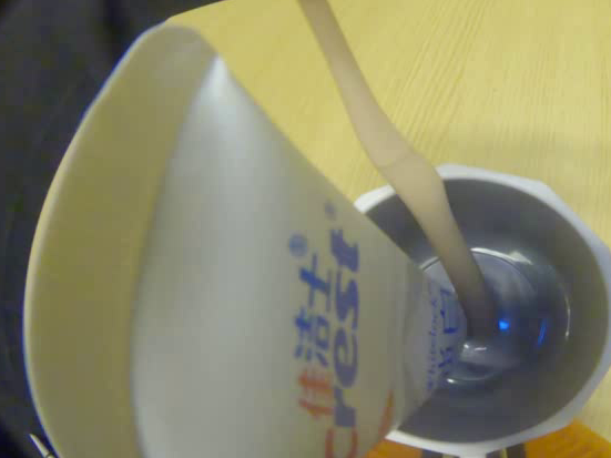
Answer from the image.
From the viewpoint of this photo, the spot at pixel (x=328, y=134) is 26 cm away.
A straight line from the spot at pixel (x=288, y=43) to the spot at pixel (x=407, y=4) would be 13 cm long.
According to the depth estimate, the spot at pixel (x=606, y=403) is 12 cm from the camera.
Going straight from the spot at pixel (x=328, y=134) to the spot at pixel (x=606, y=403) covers 27 cm.
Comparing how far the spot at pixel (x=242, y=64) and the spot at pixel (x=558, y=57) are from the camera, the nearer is the spot at pixel (x=558, y=57).
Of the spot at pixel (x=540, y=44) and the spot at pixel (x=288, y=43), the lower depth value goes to the spot at pixel (x=540, y=44).
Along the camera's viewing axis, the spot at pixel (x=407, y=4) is 29 cm out.
